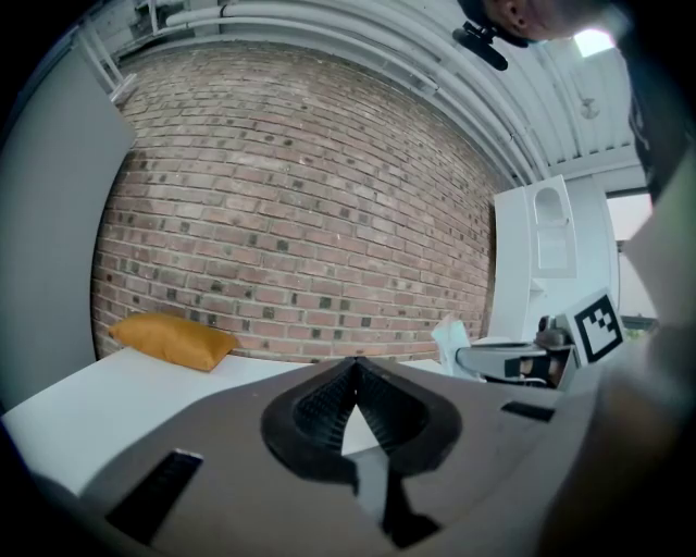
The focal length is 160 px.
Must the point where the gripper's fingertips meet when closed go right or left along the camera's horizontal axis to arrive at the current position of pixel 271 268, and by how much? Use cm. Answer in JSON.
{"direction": "left", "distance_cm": 27.5}

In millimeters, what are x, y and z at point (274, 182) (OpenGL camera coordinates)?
(-274, 350, -518)

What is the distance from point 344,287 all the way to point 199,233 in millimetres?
558

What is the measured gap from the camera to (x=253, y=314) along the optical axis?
50.7 centimetres

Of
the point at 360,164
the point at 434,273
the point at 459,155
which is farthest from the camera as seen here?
the point at 459,155

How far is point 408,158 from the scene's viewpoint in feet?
2.39

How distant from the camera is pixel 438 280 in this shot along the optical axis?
2.614 ft

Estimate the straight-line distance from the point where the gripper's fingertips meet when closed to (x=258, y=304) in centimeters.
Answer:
51.5

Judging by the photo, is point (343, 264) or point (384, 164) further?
point (384, 164)

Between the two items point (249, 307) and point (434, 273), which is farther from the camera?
point (434, 273)

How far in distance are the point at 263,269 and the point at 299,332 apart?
25.5 centimetres

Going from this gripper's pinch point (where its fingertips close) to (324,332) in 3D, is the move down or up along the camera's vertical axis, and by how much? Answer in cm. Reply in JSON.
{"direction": "down", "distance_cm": 15.0}

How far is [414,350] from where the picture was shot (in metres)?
0.75

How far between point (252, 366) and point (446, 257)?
3.286ft

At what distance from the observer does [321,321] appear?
589 millimetres

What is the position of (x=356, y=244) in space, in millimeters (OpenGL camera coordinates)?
(25, 133, -632)

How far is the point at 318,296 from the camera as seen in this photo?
0.58m

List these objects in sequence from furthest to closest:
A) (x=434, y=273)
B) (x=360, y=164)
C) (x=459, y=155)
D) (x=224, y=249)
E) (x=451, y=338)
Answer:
(x=459, y=155)
(x=434, y=273)
(x=360, y=164)
(x=224, y=249)
(x=451, y=338)

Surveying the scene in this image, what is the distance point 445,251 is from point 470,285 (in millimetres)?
327

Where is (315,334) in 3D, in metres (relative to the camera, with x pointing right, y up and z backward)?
(-0.125, -0.209, -0.582)

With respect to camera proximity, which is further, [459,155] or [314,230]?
[459,155]

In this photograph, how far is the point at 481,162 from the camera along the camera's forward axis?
41.00 inches

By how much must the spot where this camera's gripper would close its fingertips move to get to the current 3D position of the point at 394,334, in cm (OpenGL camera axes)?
(19.1, -20.1, -59.2)

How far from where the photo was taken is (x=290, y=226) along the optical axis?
545 millimetres

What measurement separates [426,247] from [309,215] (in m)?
0.57

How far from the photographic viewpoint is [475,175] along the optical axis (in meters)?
0.98

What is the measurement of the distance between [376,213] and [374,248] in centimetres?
15.2
